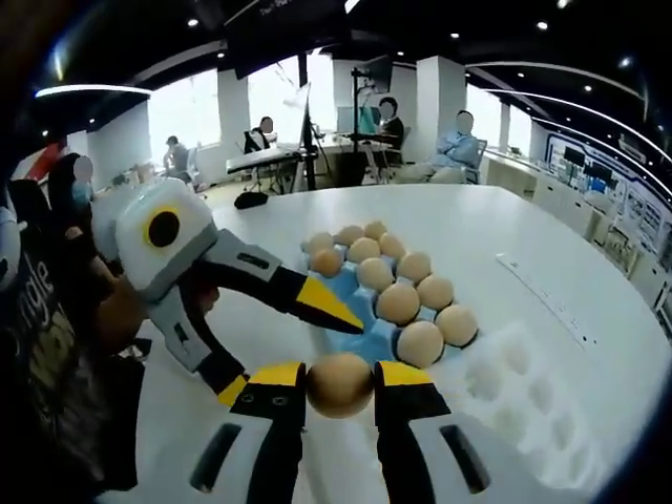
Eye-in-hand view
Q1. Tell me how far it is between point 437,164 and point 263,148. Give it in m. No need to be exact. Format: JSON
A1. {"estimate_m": 1.8}

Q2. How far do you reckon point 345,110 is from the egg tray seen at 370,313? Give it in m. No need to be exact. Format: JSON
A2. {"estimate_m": 4.5}

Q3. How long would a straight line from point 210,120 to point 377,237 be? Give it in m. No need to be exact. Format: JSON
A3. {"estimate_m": 4.8}

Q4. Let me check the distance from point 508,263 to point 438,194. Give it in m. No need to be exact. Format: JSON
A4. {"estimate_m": 0.4}

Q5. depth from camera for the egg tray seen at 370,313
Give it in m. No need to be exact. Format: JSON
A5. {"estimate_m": 0.2}

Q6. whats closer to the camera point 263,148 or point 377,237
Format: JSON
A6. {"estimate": "point 377,237"}

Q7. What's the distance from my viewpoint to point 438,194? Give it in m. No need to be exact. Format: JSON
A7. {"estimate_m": 0.6}

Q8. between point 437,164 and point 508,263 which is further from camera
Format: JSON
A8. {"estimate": "point 437,164"}

